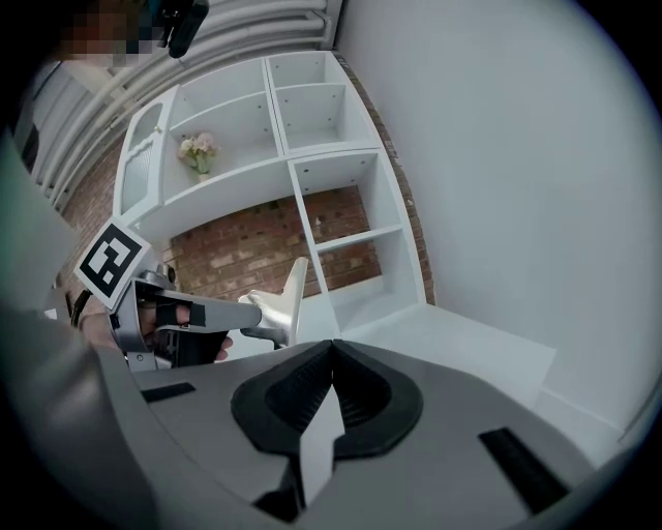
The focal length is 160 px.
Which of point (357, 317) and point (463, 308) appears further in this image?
point (463, 308)

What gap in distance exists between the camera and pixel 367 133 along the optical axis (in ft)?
1.362

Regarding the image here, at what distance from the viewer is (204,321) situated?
0.111 meters

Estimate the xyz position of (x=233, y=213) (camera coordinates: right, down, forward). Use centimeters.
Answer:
(-46.1, -23.3, 63.7)

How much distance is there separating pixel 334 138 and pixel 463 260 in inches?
31.87

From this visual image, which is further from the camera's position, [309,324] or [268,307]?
[309,324]

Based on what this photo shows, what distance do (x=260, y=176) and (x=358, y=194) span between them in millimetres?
469

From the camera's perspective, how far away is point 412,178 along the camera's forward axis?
2.345 feet

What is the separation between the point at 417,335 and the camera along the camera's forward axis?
311 millimetres

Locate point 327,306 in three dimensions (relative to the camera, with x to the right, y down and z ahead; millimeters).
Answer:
(-13, 113, 398)

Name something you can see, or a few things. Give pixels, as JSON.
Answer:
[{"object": "flower vase", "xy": [199, 154]}]

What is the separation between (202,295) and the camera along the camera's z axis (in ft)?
2.044

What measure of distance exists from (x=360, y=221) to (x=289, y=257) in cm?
37.5

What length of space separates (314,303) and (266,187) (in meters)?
0.473

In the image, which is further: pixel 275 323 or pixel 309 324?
pixel 309 324

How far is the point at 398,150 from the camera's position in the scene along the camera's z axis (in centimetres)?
71.8

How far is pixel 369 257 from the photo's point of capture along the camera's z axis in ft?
2.399

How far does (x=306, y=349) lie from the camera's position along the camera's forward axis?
0.091 meters
